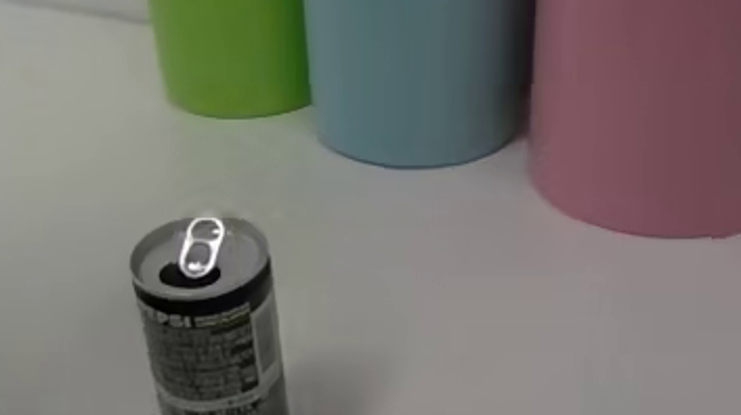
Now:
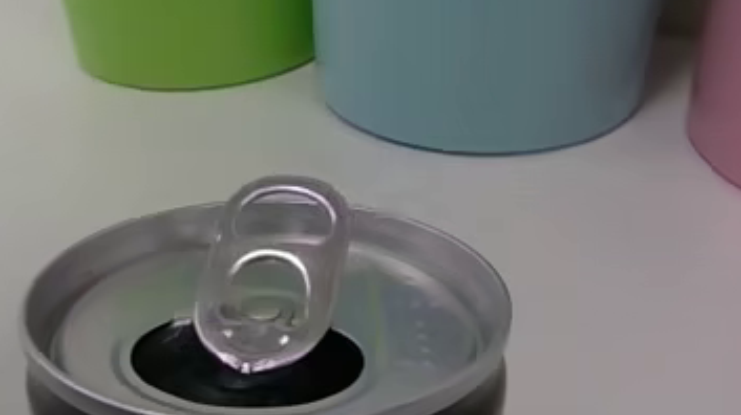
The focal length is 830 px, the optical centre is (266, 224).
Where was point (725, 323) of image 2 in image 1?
[492, 262]
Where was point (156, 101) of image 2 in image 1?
[212, 124]
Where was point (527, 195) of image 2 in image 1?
[417, 192]
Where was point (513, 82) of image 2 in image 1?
[414, 125]
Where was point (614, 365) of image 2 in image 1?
[424, 277]
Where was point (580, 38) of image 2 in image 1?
[453, 101]
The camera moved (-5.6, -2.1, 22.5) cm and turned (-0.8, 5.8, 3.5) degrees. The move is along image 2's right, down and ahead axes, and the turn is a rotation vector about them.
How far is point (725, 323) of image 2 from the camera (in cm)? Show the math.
Match in image 1: (492, 262)
Lens distortion: small
Without the rotation = (492, 262) rotated by (0.8, -5.8, -3.5) degrees = (405, 239)
Disparity in x = 405 - 725 = -320 px
Pixels from centre = 405 - 266 = 139 px
Depth = (focal length × move right - pixels from centre × move ahead) / disparity = (830 × (-5.6) - 139 × 22.5) / (-320) = (-4648 - 3127.5) / (-320) = -7775.5 / (-320) = 24.3 cm
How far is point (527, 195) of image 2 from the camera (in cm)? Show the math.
Match in image 1: (417, 192)
Lens distortion: small
Without the rotation = (417, 192) rotated by (0.8, -5.8, -3.5) degrees = (329, 174)
Disparity in x = 329 - 527 = -198 px
Pixels from centre = 329 - 266 = 63 px
Depth = (focal length × move right - pixels from centre × move ahead) / disparity = (830 × (-5.6) - 63 × 22.5) / (-198) = (-4648 - 1417.5) / (-198) = -6065.5 / (-198) = 30.6 cm
